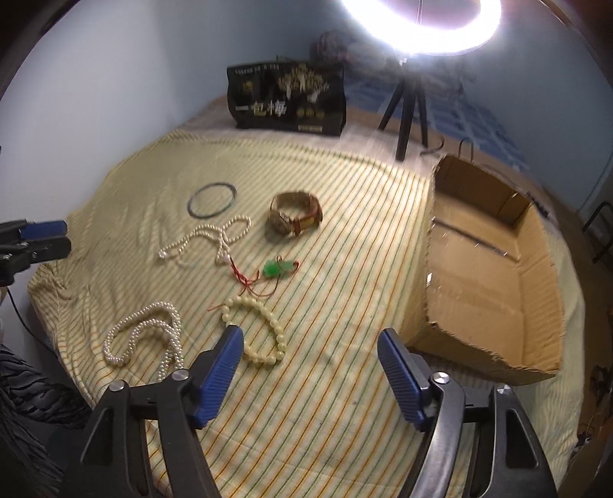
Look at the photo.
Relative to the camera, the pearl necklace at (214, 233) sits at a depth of 26.0cm.
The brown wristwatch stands 2.0cm high.
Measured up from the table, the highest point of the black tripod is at 13.7cm.
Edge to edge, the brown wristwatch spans 5.8cm.
